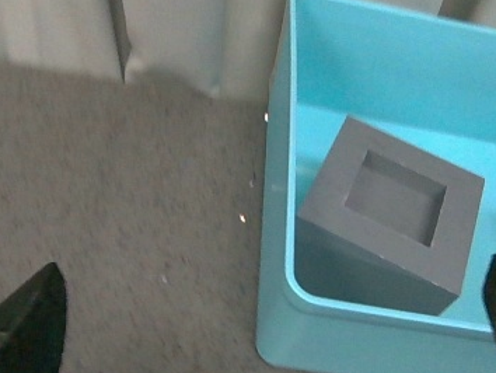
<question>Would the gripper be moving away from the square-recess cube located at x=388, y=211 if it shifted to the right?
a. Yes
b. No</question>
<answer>b</answer>
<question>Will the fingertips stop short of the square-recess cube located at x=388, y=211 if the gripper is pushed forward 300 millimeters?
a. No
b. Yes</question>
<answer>a</answer>
